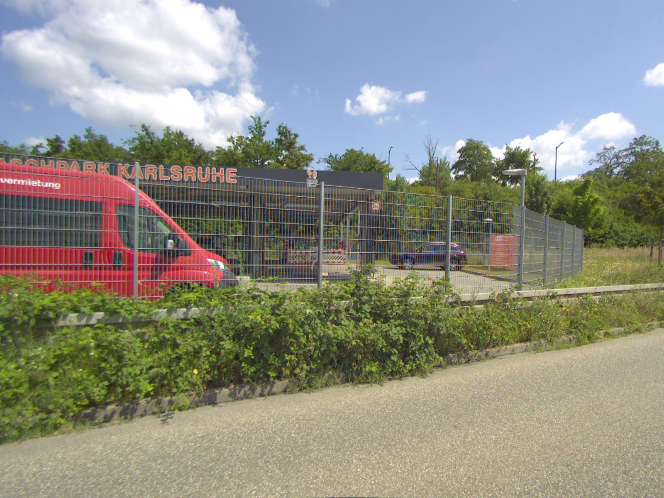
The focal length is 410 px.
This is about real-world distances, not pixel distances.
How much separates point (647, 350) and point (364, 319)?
183 inches

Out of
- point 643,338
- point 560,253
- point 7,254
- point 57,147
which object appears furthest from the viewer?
point 57,147

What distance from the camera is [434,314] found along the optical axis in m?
5.51

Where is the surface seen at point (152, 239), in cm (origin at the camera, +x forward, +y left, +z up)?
(550, 234, 12)

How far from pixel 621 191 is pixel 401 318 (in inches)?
1799

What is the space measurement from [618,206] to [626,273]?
32.6 m

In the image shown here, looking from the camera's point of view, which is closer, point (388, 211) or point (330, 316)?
point (330, 316)

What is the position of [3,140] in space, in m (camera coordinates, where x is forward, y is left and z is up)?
(60.09, 45.70, 14.57)

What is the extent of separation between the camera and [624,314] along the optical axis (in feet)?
26.2

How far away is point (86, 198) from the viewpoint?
6110 mm

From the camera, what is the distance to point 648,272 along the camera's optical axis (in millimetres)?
9967

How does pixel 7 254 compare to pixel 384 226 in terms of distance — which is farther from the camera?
pixel 384 226

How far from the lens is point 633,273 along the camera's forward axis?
9.56m

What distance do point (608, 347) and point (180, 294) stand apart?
6.44 metres

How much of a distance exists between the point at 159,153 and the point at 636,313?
4944 centimetres

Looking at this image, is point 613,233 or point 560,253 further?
point 613,233

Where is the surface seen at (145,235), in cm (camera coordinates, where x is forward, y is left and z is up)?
(634, 280, 19)

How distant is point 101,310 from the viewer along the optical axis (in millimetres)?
4239

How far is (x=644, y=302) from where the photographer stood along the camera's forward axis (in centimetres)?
866

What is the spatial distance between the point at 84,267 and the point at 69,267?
18 cm

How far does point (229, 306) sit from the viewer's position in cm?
472

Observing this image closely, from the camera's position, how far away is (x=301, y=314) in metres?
4.64

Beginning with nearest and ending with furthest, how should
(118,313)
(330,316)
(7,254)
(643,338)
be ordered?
(118,313)
(330,316)
(7,254)
(643,338)
